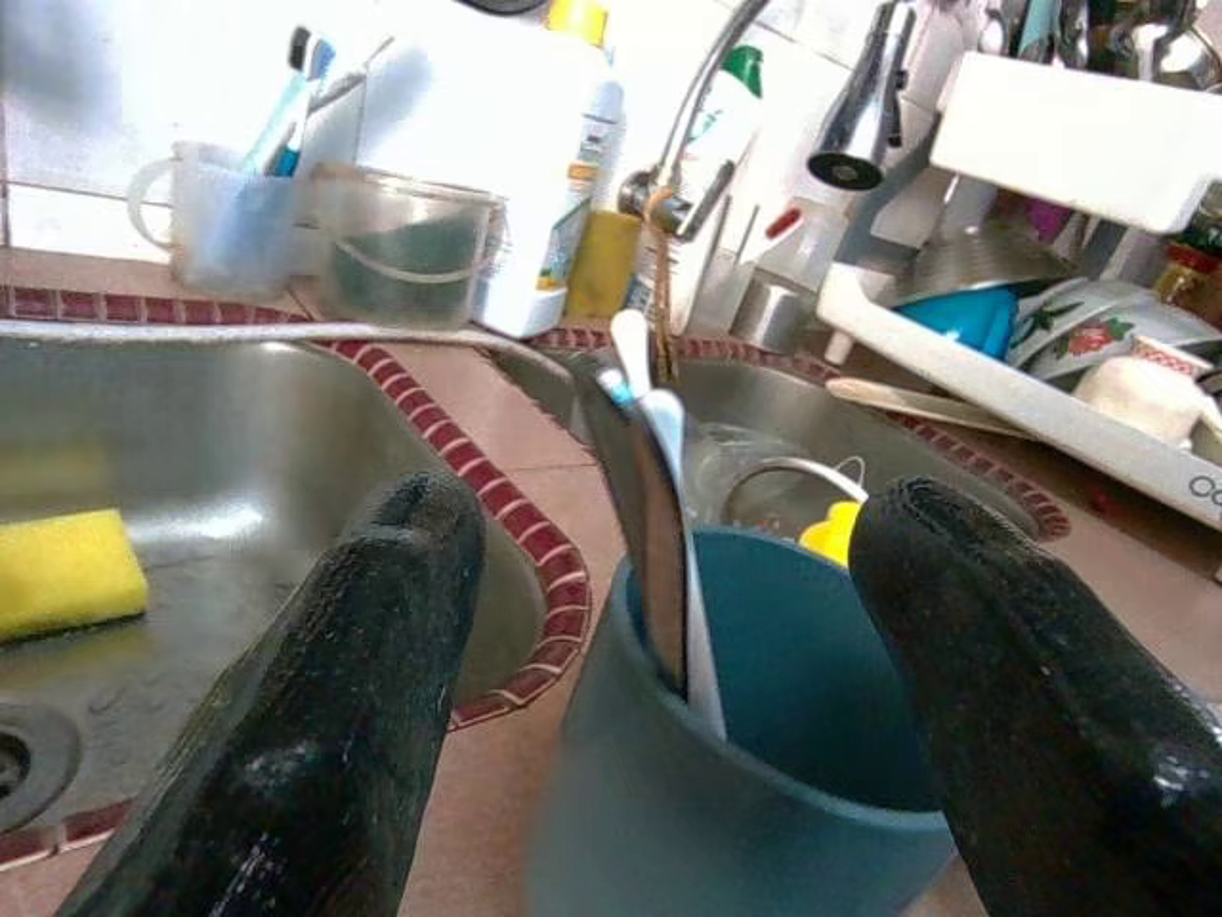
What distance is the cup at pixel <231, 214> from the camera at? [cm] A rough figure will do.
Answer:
45
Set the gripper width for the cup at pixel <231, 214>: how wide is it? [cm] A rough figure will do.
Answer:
10
